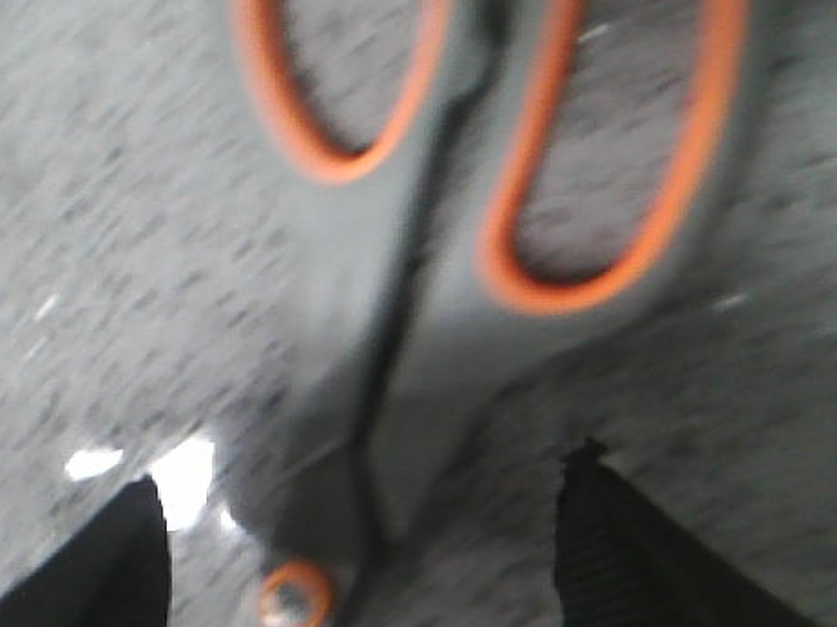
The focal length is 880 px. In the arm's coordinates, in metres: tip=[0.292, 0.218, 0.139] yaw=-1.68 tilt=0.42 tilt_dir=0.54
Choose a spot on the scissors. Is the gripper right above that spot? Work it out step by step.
Scissors: pixel (403, 361)
Spot straight below the gripper: (413, 494)
Gap right in the picture: about 0.000 m
Gap up in the picture: about 0.021 m
Picture right, in the arm's axes = (cos(yaw), sin(yaw)) = (cos(-1.68), sin(-1.68)) = (-0.109, -0.994)
Picture up, in the arm's axes = (-sin(yaw), cos(yaw)) = (0.994, -0.109)
Move = gap right * picture right + gap up * picture up = 0.000 * (-0.109, -0.994) + 0.021 * (0.994, -0.109) = (0.021, -0.002) m
Target = tip + move = (0.292, 0.218) + (0.021, -0.002) = (0.313, 0.216) m
Length of the move = sqrt(0.021^2 + (-0.002)^2) = 0.021 m
Lined up (within 0.02 m)? 0.021 >= 0.02, so no
